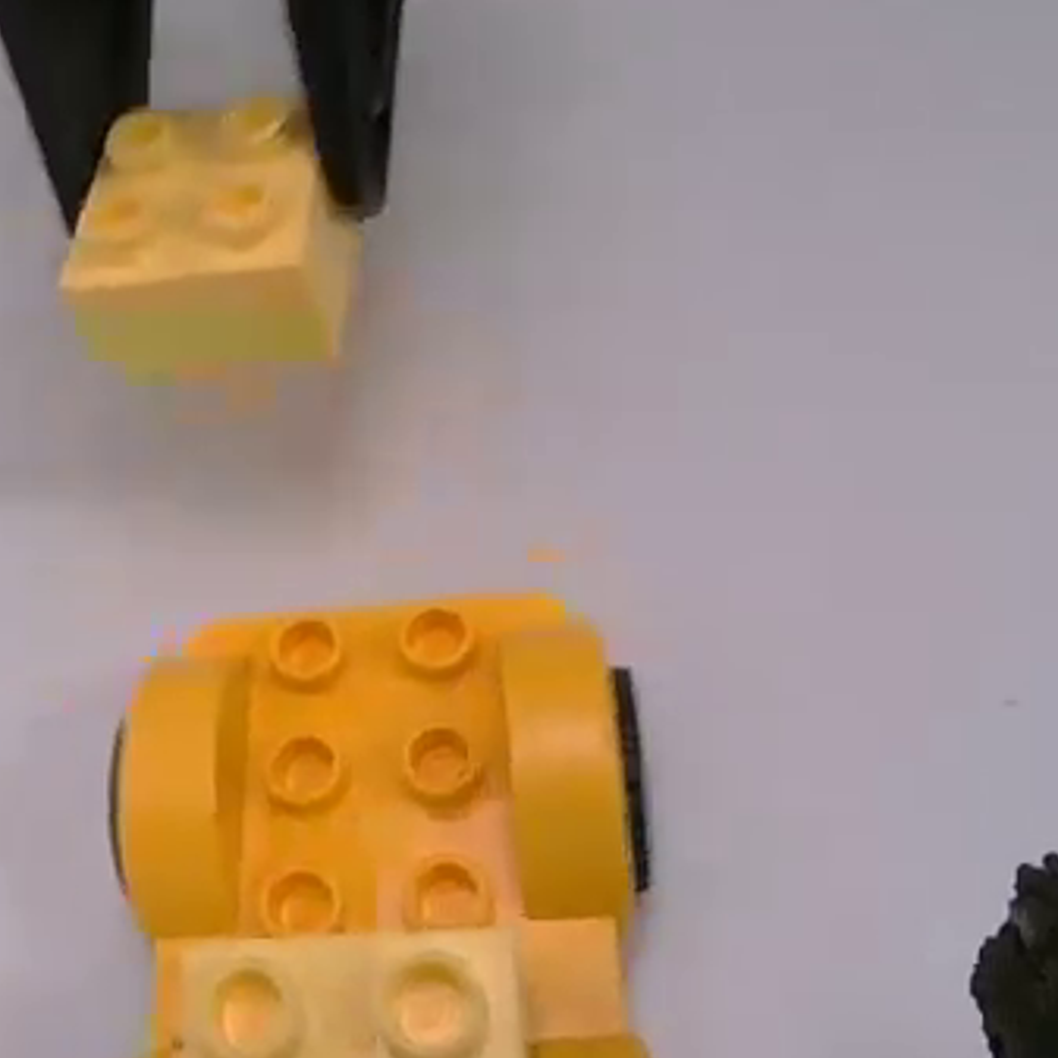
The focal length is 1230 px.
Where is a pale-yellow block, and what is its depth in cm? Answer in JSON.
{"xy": [211, 259], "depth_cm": 15.6}
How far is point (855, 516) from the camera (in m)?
0.179
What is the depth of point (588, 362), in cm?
20.4
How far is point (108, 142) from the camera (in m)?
0.170
